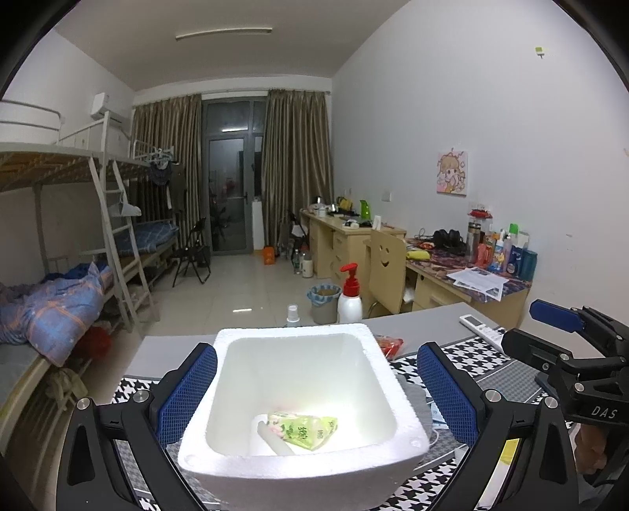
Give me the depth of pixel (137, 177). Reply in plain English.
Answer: Estimated at 9.2ft.
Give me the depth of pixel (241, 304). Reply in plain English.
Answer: Estimated at 7.5ft.
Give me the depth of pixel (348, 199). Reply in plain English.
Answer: Estimated at 10.5ft.
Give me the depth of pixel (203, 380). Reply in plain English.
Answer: Estimated at 0.3ft.
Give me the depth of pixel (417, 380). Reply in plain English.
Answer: Estimated at 1.3ft.
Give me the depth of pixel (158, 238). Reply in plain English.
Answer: Estimated at 8.7ft.
